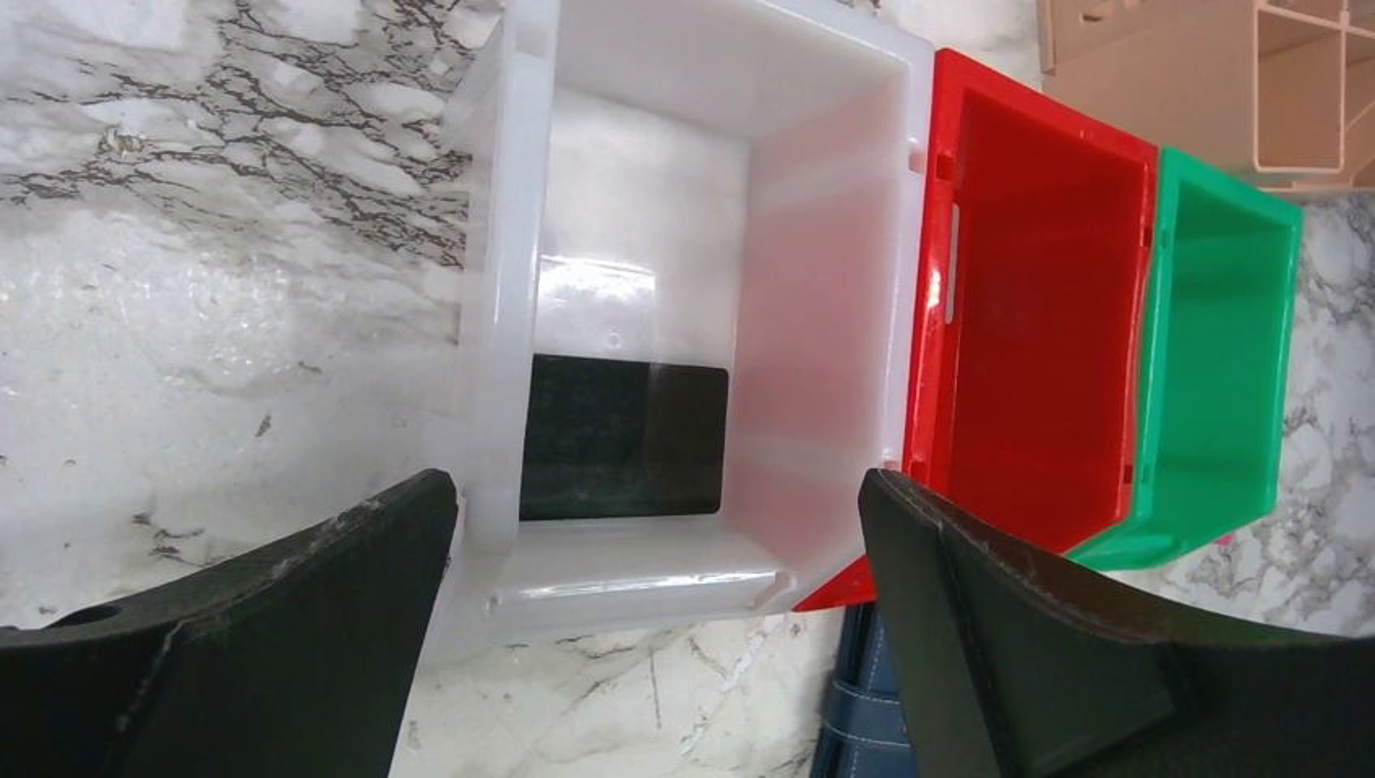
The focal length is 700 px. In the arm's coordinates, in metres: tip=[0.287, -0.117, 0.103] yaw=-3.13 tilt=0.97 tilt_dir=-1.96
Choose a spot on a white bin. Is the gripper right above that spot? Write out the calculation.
White bin: at (689, 133)
Going straight down, the gripper lands at: (534, 453)
Error right in the picture ≈ 0.055 m
Error up in the picture ≈ 0.110 m
Picture right, in the arm's axes = (cos(yaw), sin(yaw)) = (cos(-3.13), sin(-3.13)) = (-1.000, -0.012)
Picture up, in the arm's axes = (-sin(yaw), cos(yaw)) = (0.012, -1.000)
Move = error right × picture right + error up × picture up = 0.055 × (-1.000, -0.012) + 0.110 × (0.012, -1.000) = (-0.054, -0.111) m
New position = tip + move = (0.287, -0.117) + (-0.054, -0.111) = (0.233, -0.228) m
Length of the move = √((-0.054)² + (-0.111)²) = 0.123 m
Lined up (within 0.02 m)? 0.123 ≥ 0.02, so no
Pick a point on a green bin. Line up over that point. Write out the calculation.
Green bin: at (1229, 230)
Going straight down, the gripper lands at: (534, 453)
Error right in the picture ≈ 0.298 m
Error up in the picture ≈ 0.091 m
Picture right, in the arm's axes = (cos(yaw), sin(yaw)) = (cos(-3.13), sin(-3.13)) = (-1.000, -0.012)
Picture up, in the arm's axes = (-sin(yaw), cos(yaw)) = (0.012, -1.000)
Move = error right × picture right + error up × picture up = 0.298 × (-1.000, -0.012) + 0.091 × (0.012, -1.000) = (-0.297, -0.095) m
New position = tip + move = (0.287, -0.117) + (-0.297, -0.095) = (-0.010, -0.212) m
Length of the move = √((-0.297)² + (-0.095)²) = 0.312 m
Lined up already (within 0.02 m)? 0.312 ≥ 0.02, so no
